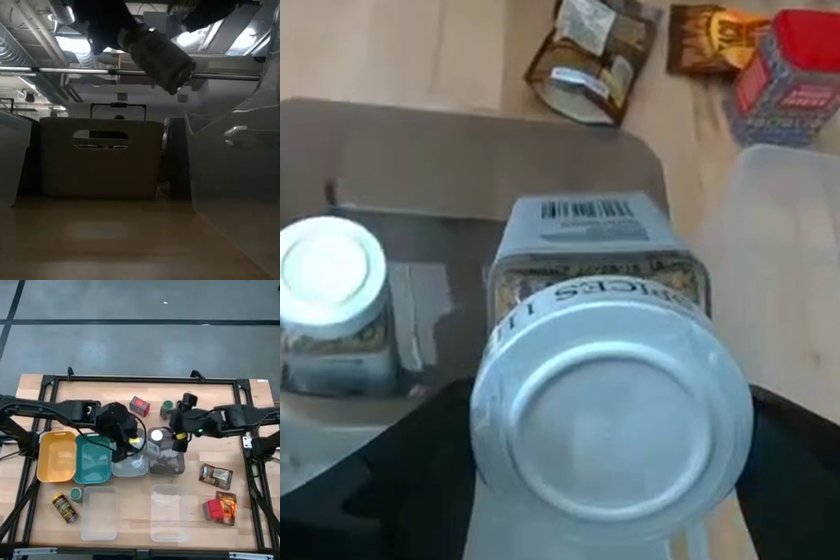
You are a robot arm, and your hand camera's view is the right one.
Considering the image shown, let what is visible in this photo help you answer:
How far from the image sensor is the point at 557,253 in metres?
0.12

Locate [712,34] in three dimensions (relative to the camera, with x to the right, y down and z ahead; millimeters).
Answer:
(118, -192, 480)

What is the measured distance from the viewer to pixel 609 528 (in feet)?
0.32

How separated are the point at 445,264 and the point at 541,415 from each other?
26.6 centimetres

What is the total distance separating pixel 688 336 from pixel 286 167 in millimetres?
264

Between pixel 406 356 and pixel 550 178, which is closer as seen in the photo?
pixel 406 356

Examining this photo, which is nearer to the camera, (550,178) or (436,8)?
(550,178)

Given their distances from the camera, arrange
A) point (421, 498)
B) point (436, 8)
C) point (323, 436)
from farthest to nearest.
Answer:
1. point (436, 8)
2. point (323, 436)
3. point (421, 498)

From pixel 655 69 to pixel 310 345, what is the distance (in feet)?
1.14

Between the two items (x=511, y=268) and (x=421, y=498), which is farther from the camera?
(x=511, y=268)

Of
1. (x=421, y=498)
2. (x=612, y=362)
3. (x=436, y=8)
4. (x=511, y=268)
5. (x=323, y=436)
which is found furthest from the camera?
(x=436, y=8)

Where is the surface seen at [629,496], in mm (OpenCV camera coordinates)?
(11, 35, 95)

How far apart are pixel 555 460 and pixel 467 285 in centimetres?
25.9

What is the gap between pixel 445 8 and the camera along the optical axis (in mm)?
445

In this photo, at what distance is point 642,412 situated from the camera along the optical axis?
92 millimetres

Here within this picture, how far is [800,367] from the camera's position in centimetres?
37.1

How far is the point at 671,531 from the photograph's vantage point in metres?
0.10

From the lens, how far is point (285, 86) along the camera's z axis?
381mm

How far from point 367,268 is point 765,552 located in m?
0.17

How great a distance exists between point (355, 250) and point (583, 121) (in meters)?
0.24

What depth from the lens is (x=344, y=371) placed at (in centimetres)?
24.5

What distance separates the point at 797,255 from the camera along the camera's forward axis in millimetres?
411

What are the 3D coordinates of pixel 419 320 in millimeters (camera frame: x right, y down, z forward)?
(-79, 22, 329)
